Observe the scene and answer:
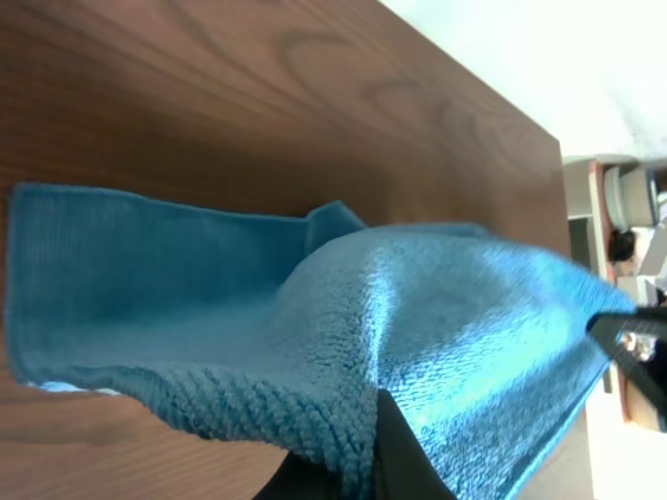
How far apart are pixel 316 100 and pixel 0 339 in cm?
26.1

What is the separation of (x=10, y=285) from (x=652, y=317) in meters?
0.324

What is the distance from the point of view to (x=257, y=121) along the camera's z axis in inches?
12.30

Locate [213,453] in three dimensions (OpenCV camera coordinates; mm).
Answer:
(-70, 118, 264)

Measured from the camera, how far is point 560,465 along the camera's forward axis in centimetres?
74.2

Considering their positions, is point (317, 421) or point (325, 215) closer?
point (317, 421)

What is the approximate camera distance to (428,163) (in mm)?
494

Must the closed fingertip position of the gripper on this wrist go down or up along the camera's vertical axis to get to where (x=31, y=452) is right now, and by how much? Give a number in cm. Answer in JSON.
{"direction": "down", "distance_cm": 5.3}

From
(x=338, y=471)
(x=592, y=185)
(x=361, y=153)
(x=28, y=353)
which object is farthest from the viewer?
(x=592, y=185)

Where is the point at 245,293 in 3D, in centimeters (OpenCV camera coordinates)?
(-5.4, 2.7, 28.0)

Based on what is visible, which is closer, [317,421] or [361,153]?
[317,421]

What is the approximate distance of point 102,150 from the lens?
9.11 inches

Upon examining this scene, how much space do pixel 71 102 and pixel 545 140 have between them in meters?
0.856

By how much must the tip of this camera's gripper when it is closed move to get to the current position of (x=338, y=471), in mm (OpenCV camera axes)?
(-2, -1, -29)

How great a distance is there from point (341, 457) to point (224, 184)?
24.0 cm

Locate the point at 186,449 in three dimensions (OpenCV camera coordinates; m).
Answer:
(-0.081, 0.110, 0.252)

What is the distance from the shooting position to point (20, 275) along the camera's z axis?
0.199 meters

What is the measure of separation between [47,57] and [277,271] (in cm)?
16.7

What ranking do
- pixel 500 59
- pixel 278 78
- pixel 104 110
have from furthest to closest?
1. pixel 500 59
2. pixel 278 78
3. pixel 104 110

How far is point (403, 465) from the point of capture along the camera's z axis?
0.061 metres

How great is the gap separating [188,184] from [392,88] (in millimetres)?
265

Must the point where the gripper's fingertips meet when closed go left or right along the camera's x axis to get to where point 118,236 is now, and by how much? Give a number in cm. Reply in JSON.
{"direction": "left", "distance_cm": 11.0}

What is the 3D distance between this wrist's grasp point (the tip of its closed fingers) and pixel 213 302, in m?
0.183

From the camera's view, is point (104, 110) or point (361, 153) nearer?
point (104, 110)

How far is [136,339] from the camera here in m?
0.223

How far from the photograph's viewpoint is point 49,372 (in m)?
0.199

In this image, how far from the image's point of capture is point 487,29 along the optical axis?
1.761 ft
